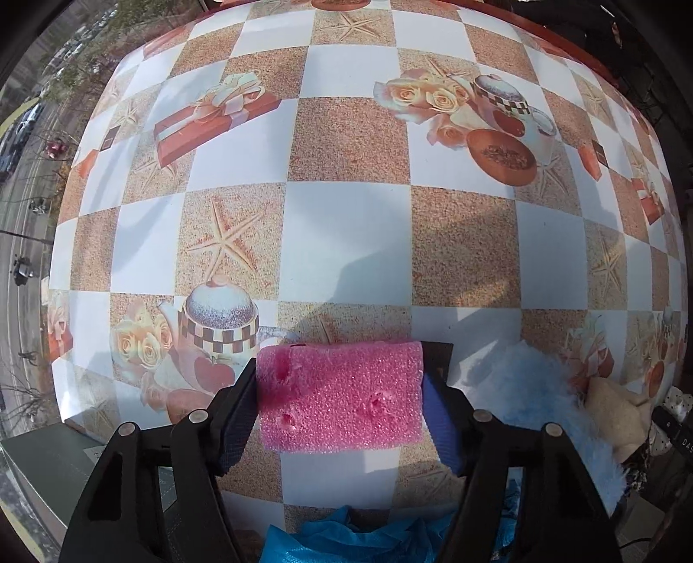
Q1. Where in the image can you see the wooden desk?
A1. No wooden desk visible.

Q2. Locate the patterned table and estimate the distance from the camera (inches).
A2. (x=346, y=234), 5 in

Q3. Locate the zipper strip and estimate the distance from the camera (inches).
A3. No zipper strip in this image.

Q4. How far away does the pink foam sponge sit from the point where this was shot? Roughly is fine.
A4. 4 in.

